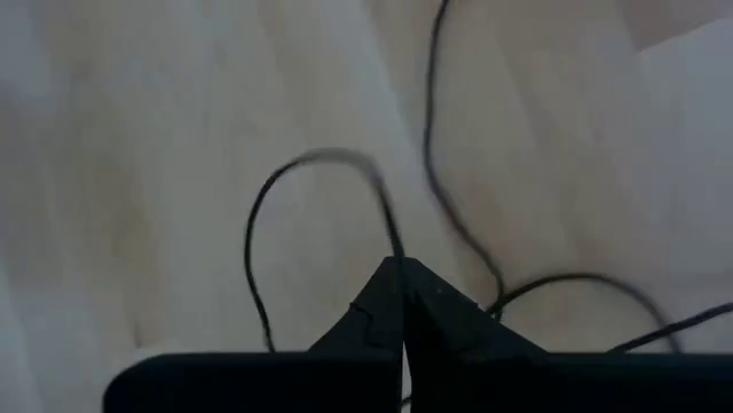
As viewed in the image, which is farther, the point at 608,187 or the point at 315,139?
the point at 315,139

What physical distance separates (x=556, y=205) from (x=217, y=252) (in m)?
0.14

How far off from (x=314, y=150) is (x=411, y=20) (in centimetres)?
6.6

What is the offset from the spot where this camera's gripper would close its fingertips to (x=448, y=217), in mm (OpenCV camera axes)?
(21, -15, 39)

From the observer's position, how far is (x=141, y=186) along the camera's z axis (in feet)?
0.58

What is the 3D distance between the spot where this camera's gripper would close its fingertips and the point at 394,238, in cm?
4.4

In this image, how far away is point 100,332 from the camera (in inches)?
7.23

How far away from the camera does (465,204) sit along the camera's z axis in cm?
14.6

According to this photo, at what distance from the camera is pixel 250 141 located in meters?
0.17

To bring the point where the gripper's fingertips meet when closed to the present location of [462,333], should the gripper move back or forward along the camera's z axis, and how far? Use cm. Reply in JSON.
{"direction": "back", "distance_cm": 4.6}

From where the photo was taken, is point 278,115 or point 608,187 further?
point 278,115

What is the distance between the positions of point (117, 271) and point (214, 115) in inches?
3.59

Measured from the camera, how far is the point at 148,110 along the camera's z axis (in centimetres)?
17.7

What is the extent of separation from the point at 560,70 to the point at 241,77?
132mm

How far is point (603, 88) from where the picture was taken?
0.445 ft

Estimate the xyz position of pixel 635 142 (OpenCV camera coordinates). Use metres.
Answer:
(0.096, -0.023, 0.134)

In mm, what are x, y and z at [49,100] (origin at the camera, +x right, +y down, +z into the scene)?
(-164, -55, 189)

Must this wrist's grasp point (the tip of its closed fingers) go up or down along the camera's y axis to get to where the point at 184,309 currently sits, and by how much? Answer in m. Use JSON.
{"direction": "down", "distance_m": 0.029}

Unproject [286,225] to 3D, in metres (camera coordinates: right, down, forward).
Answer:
(-0.036, 0.008, 0.162)

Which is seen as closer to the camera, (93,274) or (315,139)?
(315,139)

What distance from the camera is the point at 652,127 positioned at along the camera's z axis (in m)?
0.13

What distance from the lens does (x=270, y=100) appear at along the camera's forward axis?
16.3 cm

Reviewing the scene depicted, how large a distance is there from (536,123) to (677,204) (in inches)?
2.22

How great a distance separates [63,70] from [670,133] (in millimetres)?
272

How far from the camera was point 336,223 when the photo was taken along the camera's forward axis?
158mm
